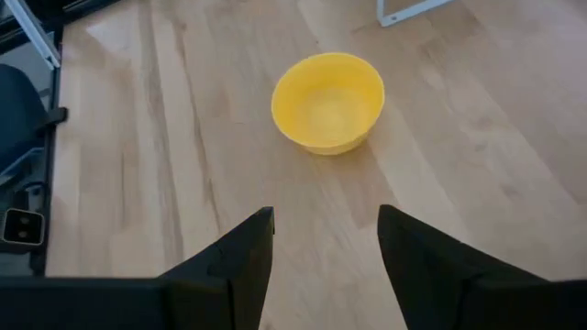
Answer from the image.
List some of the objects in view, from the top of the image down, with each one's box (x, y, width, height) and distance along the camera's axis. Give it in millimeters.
1. white metal frame: [5, 0, 56, 70]; 522 mm
2. yellow bowl: [271, 53, 113, 102]; 361 mm
3. dark office chair: [0, 64, 67, 189]; 474 mm

